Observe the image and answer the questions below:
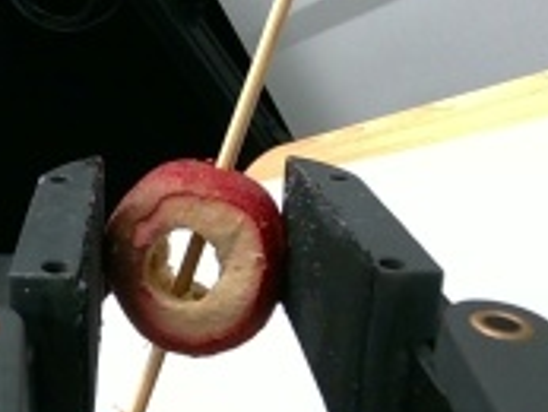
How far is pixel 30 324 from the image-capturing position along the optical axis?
7.1 cm

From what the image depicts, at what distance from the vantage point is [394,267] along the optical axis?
77 millimetres

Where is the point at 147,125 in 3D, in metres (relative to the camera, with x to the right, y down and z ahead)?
(-0.296, -0.187, 1.569)

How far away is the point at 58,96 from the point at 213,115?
0.388 m

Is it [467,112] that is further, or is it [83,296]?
[467,112]

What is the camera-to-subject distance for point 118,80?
1.526 m

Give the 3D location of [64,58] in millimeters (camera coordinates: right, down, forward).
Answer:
(-452, -319, 1427)

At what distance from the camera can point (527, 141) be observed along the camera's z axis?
39.4 cm

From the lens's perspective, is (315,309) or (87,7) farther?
(87,7)

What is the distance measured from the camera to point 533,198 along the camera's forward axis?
1.145 feet

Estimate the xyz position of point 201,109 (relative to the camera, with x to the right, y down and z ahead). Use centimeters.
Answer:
(-17.9, -23.3, 164.8)

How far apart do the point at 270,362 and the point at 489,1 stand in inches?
54.06

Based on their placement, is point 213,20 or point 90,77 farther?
point 213,20

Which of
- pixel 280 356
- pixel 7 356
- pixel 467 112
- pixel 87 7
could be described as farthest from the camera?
pixel 87 7

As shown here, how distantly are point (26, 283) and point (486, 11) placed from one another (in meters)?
1.623

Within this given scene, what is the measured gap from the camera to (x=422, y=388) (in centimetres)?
7.6

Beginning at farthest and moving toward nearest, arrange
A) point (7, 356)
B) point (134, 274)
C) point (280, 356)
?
point (280, 356)
point (134, 274)
point (7, 356)

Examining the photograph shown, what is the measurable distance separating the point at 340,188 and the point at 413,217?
0.309 m

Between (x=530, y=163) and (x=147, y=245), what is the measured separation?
1.049 feet

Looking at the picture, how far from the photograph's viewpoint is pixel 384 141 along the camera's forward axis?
0.533 metres

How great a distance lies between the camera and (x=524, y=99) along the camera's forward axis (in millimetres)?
473

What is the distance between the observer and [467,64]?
1.651m

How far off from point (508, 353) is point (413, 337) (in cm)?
1.0
